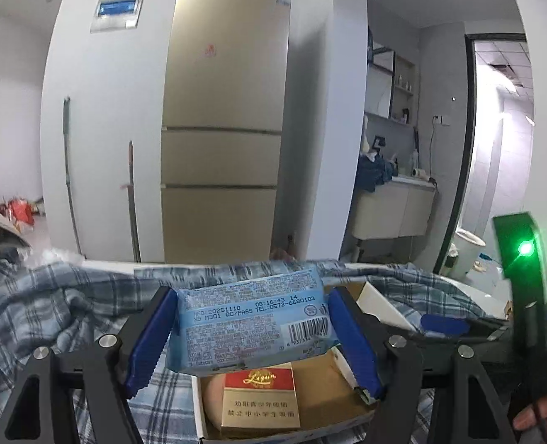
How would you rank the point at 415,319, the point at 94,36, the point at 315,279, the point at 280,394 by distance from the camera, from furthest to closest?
the point at 94,36 → the point at 415,319 → the point at 280,394 → the point at 315,279

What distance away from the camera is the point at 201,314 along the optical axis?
10.5 centimetres

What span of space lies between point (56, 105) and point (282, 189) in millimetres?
1661

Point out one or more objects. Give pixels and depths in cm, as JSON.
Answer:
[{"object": "light blue tissue pack", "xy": [250, 316], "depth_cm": 10.6}, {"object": "fridge", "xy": [225, 141], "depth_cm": 103.3}, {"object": "cardboard box", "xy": [283, 436], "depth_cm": 13.2}]

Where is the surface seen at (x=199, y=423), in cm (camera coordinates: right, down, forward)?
(-4.7, 13.8, 12.8)

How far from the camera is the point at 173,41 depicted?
0.800 metres

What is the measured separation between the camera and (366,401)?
0.610 feet

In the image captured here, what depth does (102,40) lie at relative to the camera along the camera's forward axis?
3.286ft

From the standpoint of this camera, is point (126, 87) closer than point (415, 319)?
No

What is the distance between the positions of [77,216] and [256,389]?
5.697 ft

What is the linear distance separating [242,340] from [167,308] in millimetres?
35

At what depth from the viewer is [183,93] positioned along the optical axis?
90.3cm

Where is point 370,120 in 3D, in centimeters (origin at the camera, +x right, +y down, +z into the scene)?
(74.3, -76.6, 172.6)

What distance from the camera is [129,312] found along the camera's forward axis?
0.879 ft

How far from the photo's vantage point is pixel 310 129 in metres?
1.365

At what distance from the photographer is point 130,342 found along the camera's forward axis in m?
0.067

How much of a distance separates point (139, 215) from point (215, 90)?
37.93 inches

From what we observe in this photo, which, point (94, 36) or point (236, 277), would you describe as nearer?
point (236, 277)
